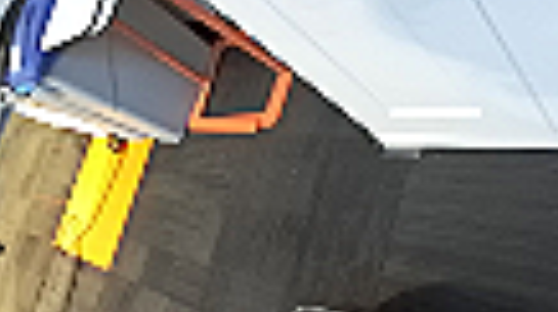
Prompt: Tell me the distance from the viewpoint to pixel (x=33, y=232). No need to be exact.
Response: 2.5 metres.

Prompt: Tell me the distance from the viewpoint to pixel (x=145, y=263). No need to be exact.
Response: 1.7 metres.

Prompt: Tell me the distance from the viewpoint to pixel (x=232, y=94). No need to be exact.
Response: 1.7 metres.

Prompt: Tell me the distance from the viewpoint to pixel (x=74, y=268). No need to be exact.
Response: 2.0 metres.

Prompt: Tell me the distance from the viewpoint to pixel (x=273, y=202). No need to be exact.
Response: 1.4 metres.

